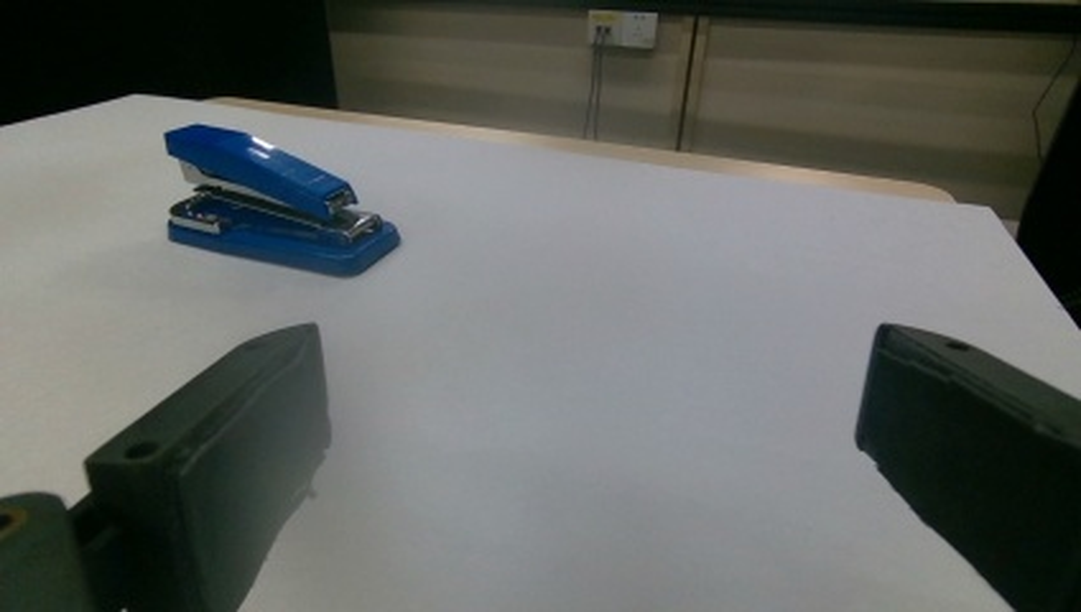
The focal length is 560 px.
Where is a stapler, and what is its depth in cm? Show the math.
Position in the image: (268, 210)
Edge pixels: (268, 261), (289, 154)
Span in pixels = √((289 - 268)² + (261 - 154)²) = 109 px
Real span ≈ 5.8 cm
Depth = focal length · real span / span in pixels = 560 · 5.8 / 109 = 29.8 cm
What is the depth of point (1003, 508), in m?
0.067
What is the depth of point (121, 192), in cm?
37.4
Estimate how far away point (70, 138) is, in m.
0.473
